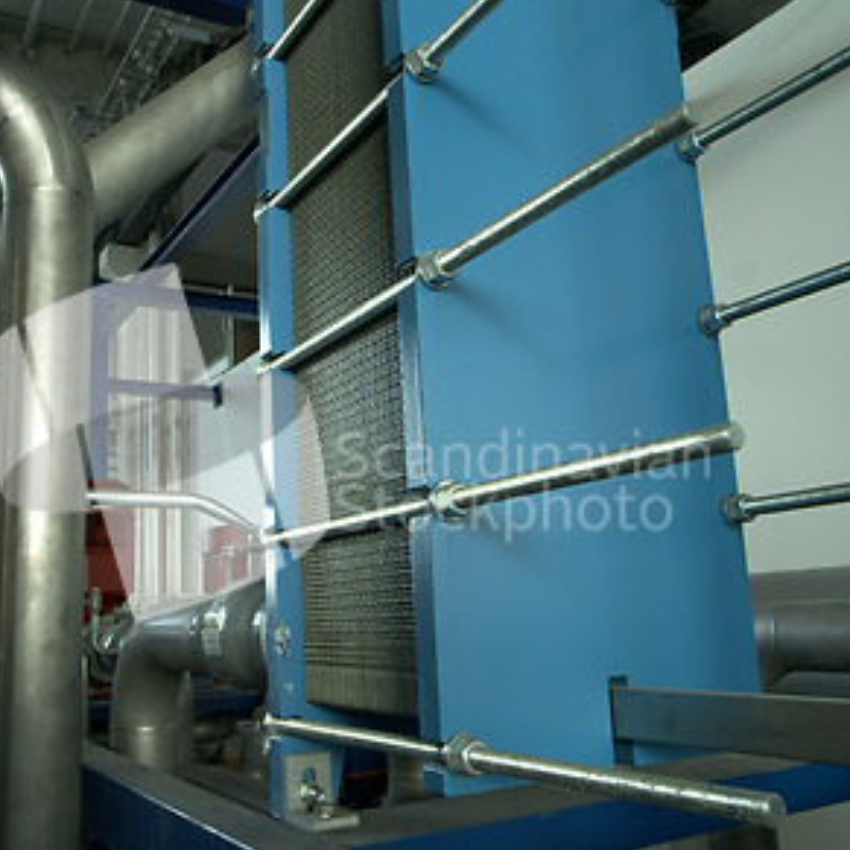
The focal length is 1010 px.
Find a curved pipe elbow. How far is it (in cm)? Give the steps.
Position in the image: (173, 664)
Opposite edges: (118, 749), (261, 579)
Apparent span = √((261 − 118)² + (749 − 579)²) = 222 px
Real span ≈ 45.0 cm
Distance = focal length × real span / apparent span = 1010 × 45.0 / 222 = 204.7 cm
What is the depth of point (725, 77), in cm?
281.3
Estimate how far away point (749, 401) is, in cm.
275.8
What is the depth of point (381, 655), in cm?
121.2
